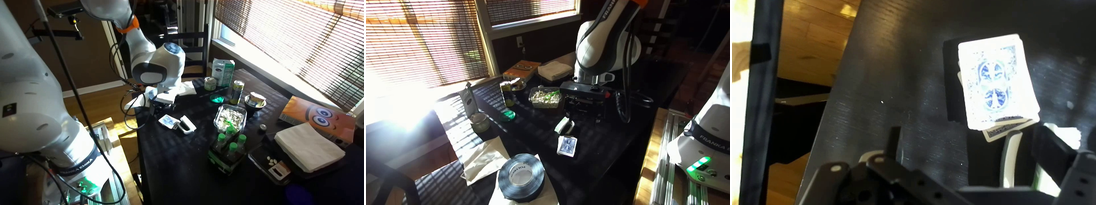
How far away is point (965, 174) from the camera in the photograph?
0.29 meters

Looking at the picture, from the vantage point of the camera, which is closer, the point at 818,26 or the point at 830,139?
the point at 830,139

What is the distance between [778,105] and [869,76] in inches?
7.45

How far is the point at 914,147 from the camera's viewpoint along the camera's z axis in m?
0.29

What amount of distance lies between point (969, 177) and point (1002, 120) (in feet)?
0.25

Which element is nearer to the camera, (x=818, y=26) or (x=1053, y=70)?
(x=1053, y=70)

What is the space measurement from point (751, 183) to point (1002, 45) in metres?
0.35

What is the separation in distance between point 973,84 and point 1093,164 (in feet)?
0.56

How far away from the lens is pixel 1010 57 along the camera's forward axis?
0.27 meters

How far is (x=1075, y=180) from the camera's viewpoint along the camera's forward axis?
0.292 feet

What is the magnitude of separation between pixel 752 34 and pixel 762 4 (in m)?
0.04

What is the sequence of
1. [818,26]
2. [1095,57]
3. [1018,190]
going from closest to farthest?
[1018,190] → [1095,57] → [818,26]

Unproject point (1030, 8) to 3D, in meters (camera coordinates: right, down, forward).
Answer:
(0.128, -0.104, 0.265)

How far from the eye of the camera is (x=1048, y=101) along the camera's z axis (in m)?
0.27

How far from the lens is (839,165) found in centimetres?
11.0

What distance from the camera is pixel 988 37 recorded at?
27.1 centimetres

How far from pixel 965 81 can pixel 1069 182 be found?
191 millimetres

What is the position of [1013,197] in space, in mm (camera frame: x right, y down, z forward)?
(38, 36, 90)

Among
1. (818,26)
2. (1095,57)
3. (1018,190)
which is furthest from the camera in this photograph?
(818,26)

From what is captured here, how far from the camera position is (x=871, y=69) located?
28.5 cm

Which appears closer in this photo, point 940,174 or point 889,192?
point 889,192

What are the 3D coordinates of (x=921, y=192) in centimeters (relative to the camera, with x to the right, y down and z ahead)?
(0.3, 3.2, 8.5)

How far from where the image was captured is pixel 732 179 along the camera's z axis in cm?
28.1
